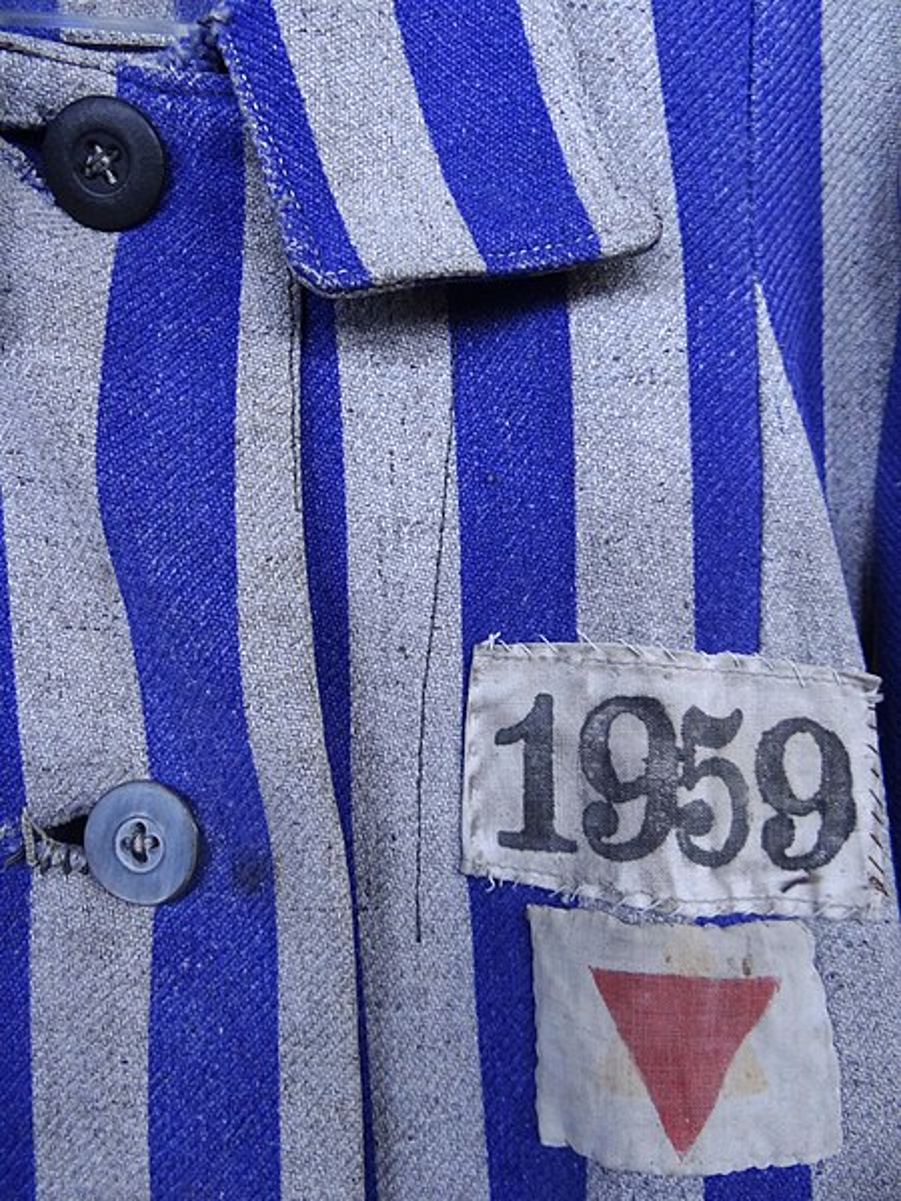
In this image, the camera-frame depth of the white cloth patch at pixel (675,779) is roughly 30.9 cm.
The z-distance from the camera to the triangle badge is 31.3 cm.
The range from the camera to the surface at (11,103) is 31.1 cm.
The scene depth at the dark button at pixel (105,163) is 31.0 cm.
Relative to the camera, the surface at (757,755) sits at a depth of 31.1 cm.
